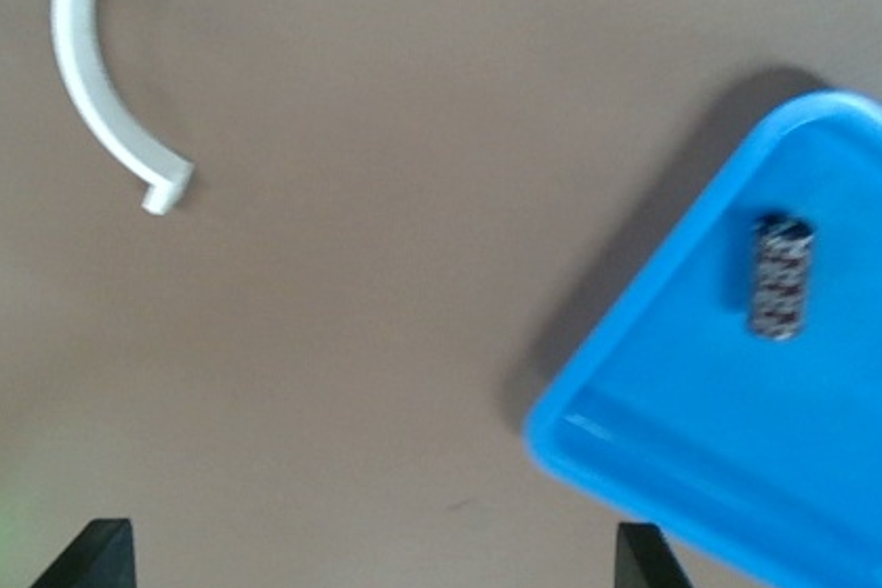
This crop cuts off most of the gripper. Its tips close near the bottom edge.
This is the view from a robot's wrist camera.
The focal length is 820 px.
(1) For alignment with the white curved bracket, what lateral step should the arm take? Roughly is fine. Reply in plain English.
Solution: That's 140 mm to the left.
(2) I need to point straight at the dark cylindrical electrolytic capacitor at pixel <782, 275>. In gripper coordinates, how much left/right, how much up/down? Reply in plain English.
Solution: It's 192 mm to the right and 31 mm up.
